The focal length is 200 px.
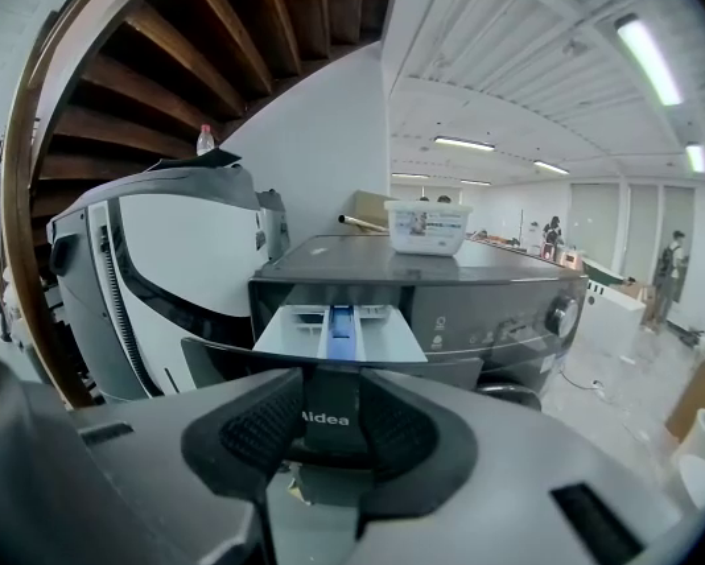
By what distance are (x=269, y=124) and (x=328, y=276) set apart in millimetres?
1720

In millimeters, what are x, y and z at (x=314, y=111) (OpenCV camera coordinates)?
(-267, -1366, 1263)

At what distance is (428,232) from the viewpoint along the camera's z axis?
36.1 centimetres

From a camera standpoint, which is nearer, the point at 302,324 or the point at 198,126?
the point at 302,324

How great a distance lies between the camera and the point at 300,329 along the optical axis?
23.6cm

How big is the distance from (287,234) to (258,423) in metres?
1.356

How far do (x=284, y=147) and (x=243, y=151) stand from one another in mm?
345

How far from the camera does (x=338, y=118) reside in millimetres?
1314

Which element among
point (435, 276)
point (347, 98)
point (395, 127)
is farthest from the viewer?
point (395, 127)

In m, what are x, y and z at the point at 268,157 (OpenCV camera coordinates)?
(-0.652, -1.002, 1.336)

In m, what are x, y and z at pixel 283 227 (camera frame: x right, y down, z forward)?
(-0.448, -0.358, 1.215)

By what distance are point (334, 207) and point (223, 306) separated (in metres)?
1.338

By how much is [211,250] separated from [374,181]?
4.862 feet

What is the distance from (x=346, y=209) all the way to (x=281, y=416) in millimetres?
1637

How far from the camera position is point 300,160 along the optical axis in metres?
1.388

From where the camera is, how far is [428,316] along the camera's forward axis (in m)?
0.233

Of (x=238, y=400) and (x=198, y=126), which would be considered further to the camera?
(x=198, y=126)

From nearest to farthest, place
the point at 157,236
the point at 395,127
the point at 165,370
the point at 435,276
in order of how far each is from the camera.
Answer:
the point at 435,276
the point at 157,236
the point at 165,370
the point at 395,127

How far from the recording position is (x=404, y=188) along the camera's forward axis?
205.85 inches

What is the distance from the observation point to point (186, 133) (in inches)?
36.08

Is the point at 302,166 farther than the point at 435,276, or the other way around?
the point at 302,166

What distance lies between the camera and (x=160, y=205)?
0.284 meters

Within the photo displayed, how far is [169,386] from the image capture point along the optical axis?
14.42 inches
